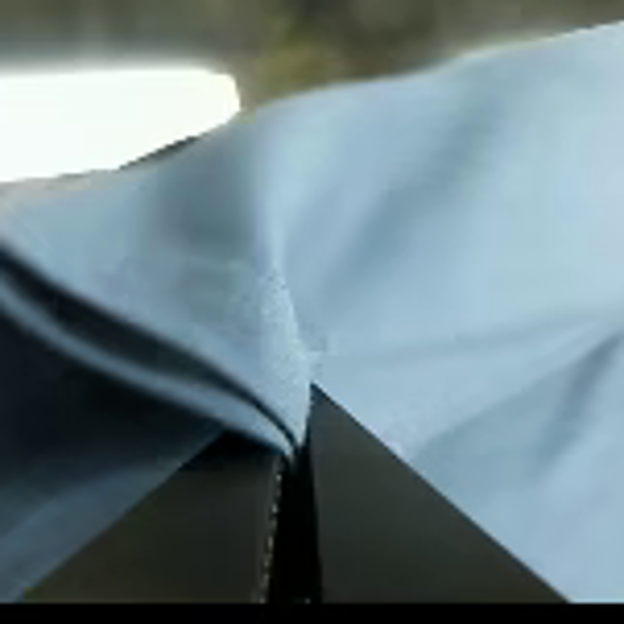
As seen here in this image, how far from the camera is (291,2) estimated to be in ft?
0.826

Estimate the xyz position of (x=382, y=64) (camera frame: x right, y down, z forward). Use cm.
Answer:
(1.9, -6.8, 26.9)

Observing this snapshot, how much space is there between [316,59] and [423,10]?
4.4 cm

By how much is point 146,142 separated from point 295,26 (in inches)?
2.16

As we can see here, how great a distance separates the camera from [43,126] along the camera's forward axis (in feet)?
0.691

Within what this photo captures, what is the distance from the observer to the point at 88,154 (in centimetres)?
21.7

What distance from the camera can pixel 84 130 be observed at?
21.6cm

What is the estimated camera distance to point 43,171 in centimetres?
21.1

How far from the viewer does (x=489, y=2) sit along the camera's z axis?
0.972 ft

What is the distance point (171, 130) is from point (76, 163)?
2.6 centimetres

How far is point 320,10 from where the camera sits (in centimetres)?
25.7

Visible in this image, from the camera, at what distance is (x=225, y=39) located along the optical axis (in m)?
0.239

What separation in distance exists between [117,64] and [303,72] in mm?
53

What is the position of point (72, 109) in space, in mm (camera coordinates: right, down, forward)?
(-52, -44, 215)

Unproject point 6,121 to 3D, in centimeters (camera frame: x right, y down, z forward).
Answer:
(-6.4, -4.0, 20.6)

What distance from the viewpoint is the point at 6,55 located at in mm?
206

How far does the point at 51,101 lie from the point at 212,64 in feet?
0.142
